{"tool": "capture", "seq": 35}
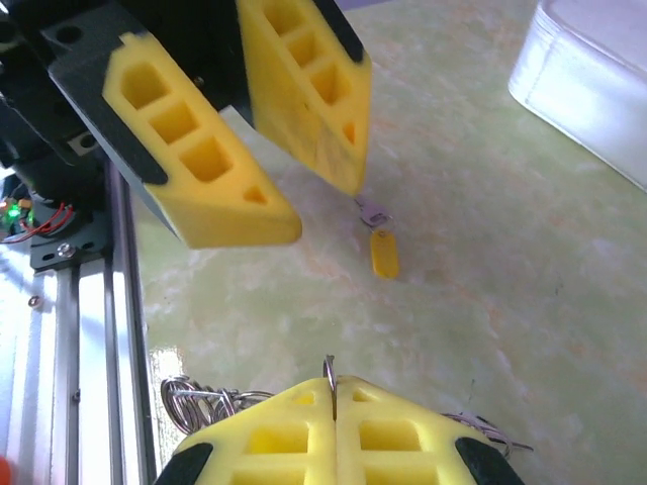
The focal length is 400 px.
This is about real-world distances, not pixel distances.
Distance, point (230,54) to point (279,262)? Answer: Around 233 millimeters.
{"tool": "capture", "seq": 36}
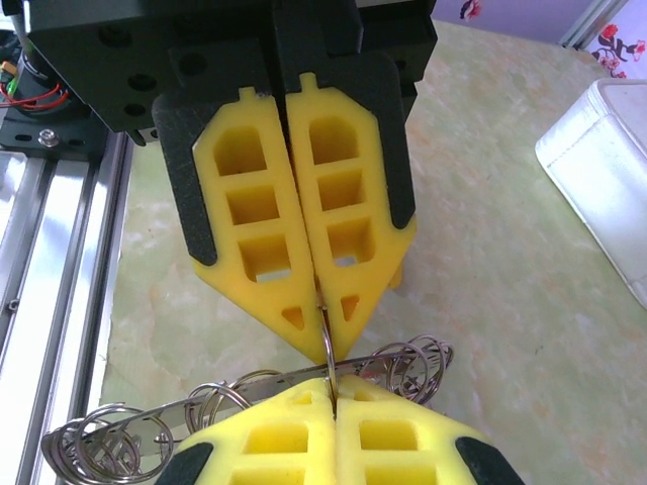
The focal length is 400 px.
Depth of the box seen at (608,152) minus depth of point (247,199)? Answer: The gap is 310 millimeters.
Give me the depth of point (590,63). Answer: Around 663 millimeters.
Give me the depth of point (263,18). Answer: Approximately 88 millimeters.
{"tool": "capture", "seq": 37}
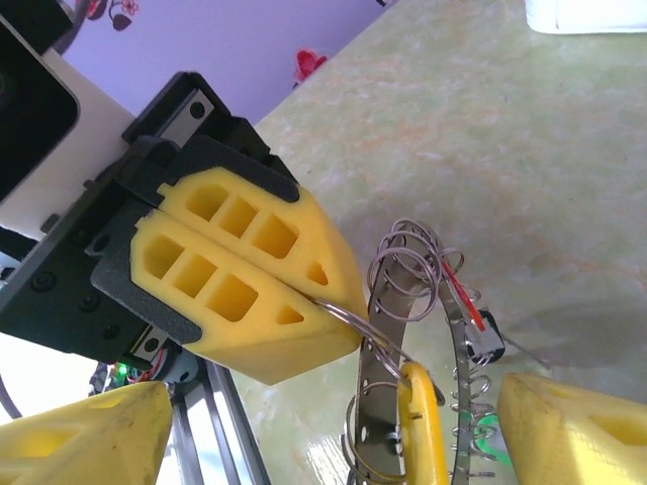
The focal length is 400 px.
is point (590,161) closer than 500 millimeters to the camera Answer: Yes.
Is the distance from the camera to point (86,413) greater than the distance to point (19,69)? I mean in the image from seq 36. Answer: No.
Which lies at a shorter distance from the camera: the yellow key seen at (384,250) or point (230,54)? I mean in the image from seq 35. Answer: Point (230,54), I think.
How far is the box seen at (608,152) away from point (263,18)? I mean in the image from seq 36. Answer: Around 434 millimeters.
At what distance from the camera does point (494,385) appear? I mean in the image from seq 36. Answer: It's 306 millimeters away.
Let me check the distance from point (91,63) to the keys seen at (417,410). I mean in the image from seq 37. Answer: Around 632 millimeters.
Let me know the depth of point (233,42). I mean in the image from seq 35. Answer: Roughly 126 millimeters from the viewpoint.
